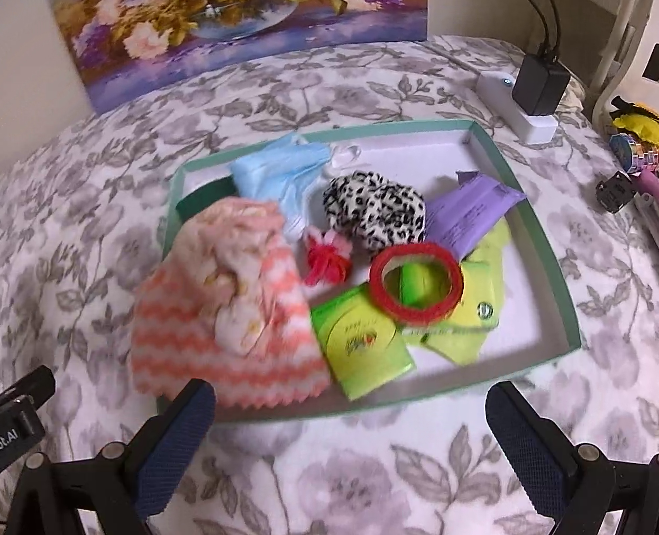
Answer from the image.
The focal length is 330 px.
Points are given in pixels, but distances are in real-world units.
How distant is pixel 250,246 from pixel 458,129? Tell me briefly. Straight line: 0.232 meters.
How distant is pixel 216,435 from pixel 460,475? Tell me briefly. Straight line: 0.166 meters.
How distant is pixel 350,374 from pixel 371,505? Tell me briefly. Straight line: 0.089 meters.
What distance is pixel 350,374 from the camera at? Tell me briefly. About 0.182 meters from the camera.
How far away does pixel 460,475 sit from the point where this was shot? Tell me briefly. Estimated at 0.163 meters.
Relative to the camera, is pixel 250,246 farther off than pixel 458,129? nope
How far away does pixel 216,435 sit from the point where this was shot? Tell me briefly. The depth is 0.193 meters.
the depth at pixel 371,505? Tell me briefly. 0.162 meters or so.
